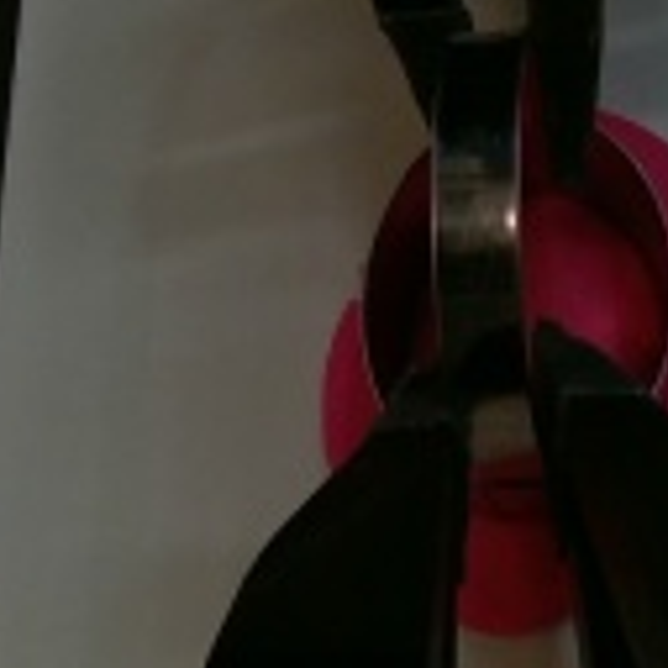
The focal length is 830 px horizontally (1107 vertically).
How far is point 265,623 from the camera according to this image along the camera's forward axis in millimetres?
80

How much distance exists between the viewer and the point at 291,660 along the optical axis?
7.5 cm

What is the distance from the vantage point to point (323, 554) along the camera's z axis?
90 millimetres

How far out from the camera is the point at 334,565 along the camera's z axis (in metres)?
0.09
